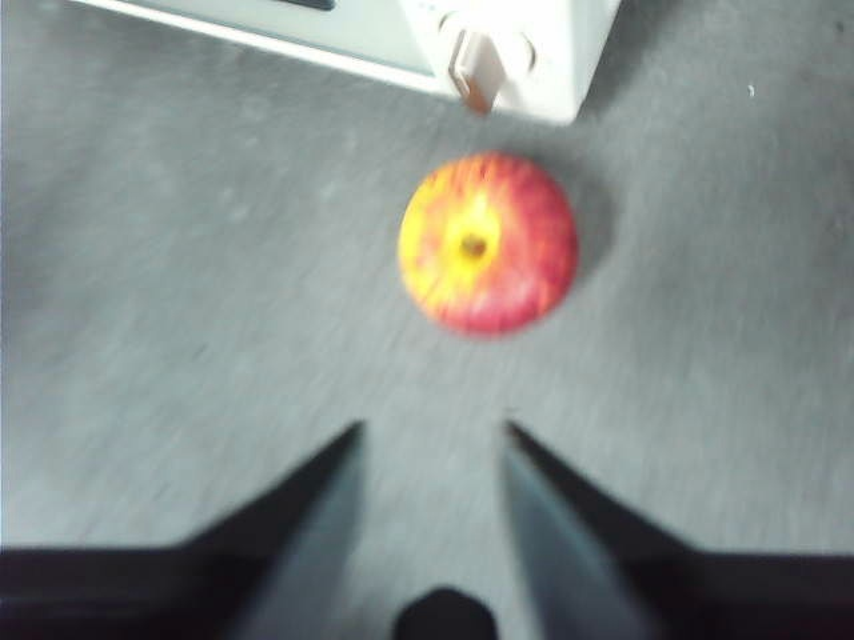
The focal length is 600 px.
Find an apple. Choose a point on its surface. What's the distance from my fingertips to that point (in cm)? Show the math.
Where the fingertips would meet: at (437, 434), depth: about 13.4 cm
Apple: at (487, 243), depth: about 23.1 cm
Forward = object depth - fingertip depth = 23.1 - 13.4 = 9.7 cm
Right of the fingertips: about 1.9 cm
Down from the fingertips: about -5.5 cm
Distance = sqrt(forward^2 + right^2 + down^2) = sqrt(9.7^2 + 1.9^2 + (-5.5)^2) = 11.3 cm
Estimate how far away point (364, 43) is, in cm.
26.0
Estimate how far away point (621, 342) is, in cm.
27.1
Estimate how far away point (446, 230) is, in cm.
23.5
